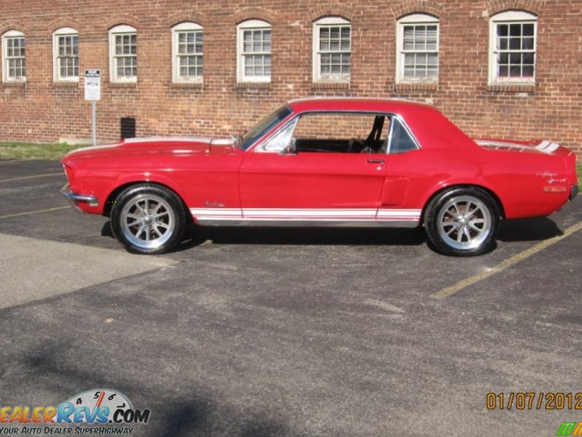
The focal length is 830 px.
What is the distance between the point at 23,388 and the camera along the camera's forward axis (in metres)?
4.68

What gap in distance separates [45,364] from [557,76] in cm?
1412

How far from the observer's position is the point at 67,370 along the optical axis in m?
4.96

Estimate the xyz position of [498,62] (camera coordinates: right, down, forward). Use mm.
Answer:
(4371, -3285, 17432)

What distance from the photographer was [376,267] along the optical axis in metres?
7.83

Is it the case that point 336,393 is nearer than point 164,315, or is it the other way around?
point 336,393

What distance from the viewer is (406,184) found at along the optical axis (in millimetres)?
8235

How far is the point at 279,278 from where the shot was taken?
734cm

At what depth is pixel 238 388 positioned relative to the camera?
15.4 feet

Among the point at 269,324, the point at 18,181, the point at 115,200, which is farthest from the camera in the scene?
the point at 18,181

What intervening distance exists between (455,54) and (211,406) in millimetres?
14451

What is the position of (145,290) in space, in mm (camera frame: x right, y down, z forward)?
(-1199, 593, 6876)

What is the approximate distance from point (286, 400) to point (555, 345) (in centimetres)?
202

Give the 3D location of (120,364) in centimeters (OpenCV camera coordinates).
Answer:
(-104, 89, 508)

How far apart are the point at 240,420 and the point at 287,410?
274 millimetres

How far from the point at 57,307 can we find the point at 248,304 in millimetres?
1445

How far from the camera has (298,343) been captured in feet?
18.1

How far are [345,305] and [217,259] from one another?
2047 millimetres

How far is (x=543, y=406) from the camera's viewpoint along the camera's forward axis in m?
4.47

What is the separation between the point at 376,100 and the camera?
8836 mm

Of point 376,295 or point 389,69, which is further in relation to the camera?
point 389,69

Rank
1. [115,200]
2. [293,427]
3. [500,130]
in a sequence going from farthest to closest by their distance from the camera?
[500,130] > [115,200] > [293,427]

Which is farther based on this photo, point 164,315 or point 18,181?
point 18,181
